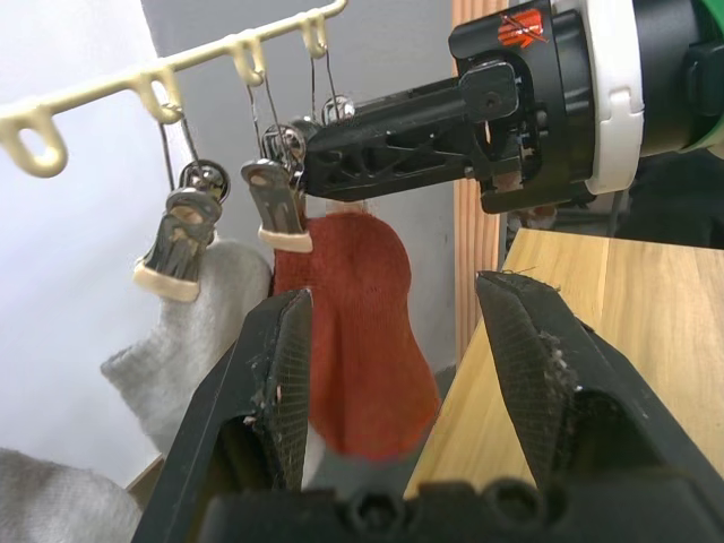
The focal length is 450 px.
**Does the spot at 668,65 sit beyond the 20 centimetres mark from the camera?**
no

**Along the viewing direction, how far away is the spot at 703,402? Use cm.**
Looks like 32.4 centimetres.

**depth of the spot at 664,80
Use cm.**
About 10.9 centimetres.

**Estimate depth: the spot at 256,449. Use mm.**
Roughly 66 millimetres from the viewpoint.

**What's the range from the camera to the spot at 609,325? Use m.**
0.393 metres from the camera.

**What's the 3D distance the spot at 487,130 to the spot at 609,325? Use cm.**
Just about 33.7 centimetres.

